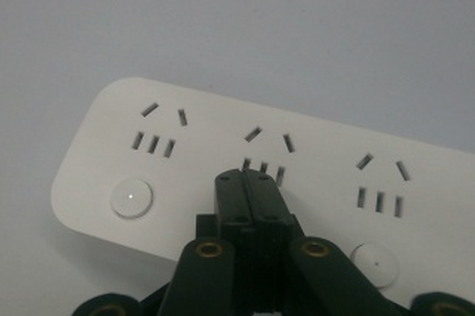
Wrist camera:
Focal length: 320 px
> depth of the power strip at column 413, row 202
approximately 111 millimetres
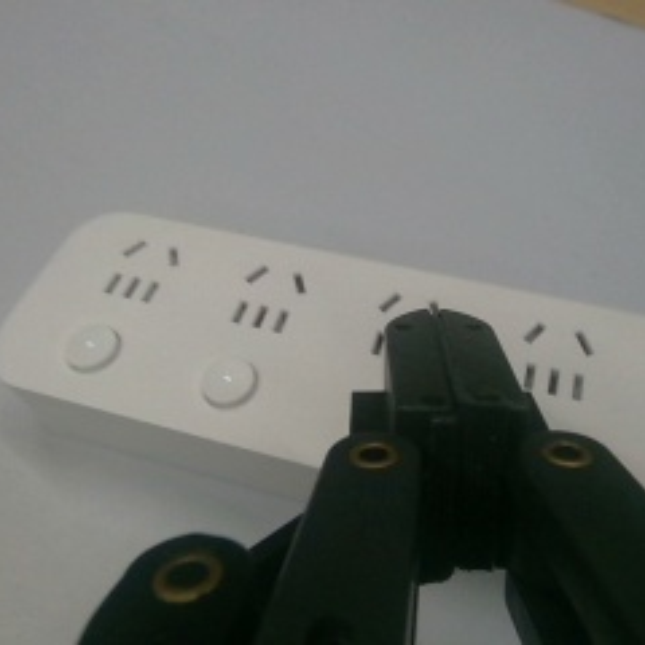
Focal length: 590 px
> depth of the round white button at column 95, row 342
approximately 163 millimetres
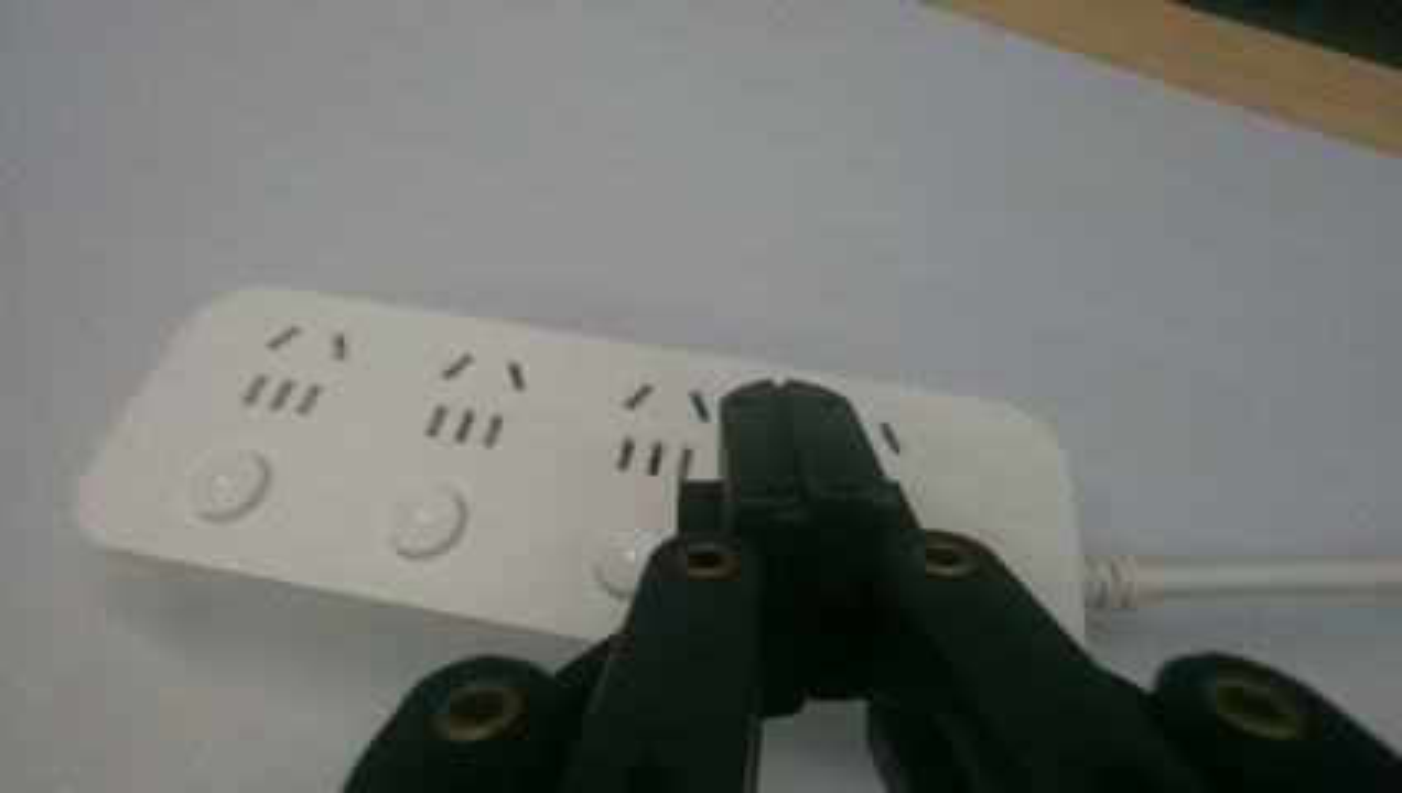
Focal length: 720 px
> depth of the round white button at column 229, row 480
approximately 144 millimetres
